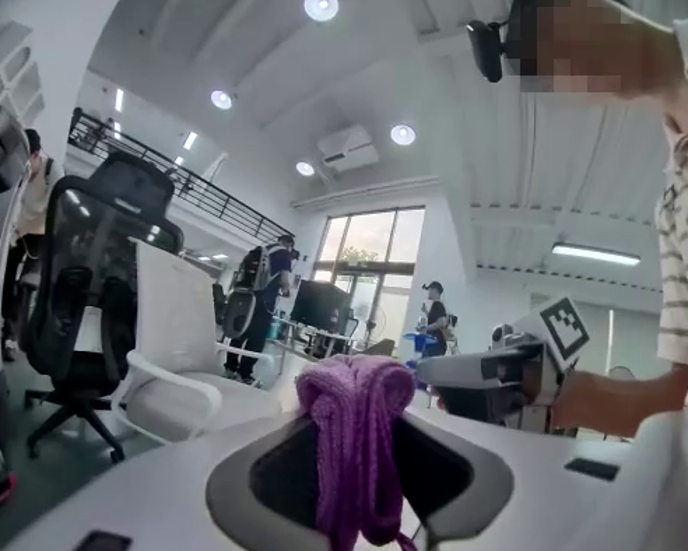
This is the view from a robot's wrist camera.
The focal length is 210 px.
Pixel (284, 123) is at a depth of four hundred eighty-eight centimetres.
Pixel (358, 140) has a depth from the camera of four hundred sixty-eight centimetres.
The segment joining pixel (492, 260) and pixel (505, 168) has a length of two hundred twenty centimetres.
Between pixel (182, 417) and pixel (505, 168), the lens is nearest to pixel (182, 417).
